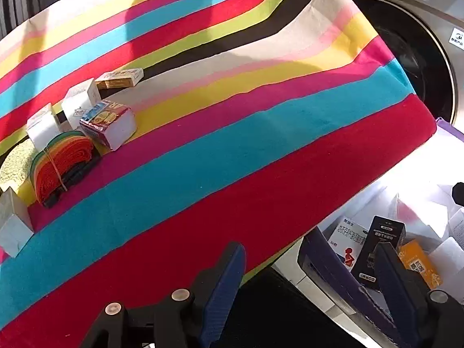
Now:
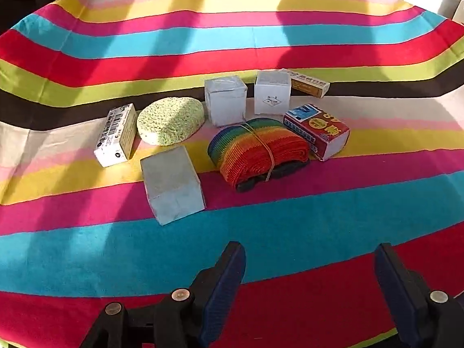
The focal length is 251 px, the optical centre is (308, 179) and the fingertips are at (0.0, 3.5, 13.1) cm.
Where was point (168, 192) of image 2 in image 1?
[1, 229]
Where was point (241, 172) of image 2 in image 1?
[40, 192]
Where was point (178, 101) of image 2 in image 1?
[21, 145]
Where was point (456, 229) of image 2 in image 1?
[268, 170]
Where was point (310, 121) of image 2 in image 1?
[95, 118]
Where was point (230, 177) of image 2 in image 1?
[38, 199]
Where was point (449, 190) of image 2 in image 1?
[262, 127]
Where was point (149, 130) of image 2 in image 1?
[3, 182]
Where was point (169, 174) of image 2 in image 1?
[1, 215]
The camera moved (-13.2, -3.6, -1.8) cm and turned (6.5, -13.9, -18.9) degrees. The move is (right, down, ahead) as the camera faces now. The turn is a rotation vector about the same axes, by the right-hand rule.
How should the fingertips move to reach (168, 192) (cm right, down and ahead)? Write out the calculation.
In image 1: (1, 229)
Lens distortion: too large to triangulate
Estimated depth ≈ 15.0 cm
Right of the camera ≈ -9.4 cm
Down from the camera ≈ 0.9 cm
Offset = (right, down, depth) − fingertips = (-9.4, 0.9, 15.0) − (0.0, 3.5, 13.1) = (-9.4, -2.6, 1.9) cm
Between the fingers? no
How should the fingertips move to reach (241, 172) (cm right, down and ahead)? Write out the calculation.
In image 1: (40, 192)
Lens distortion: too large to triangulate
Estimated depth ≈ 18.4 cm
Right of the camera = (x − centre x) × depth / focal length = (241 − 308) × 18.4 / 251 = -4.9 cm
Down from the camera = (y − centre y) × depth / focal length = (172 − 179) × 18.4 / 251 = -0.5 cm
Offset = (right, down, depth) − fingertips = (-4.9, -0.5, 18.4) − (0.0, 3.5, 13.1) = (-4.9, -4.0, 5.3) cm
Between the fingers? no
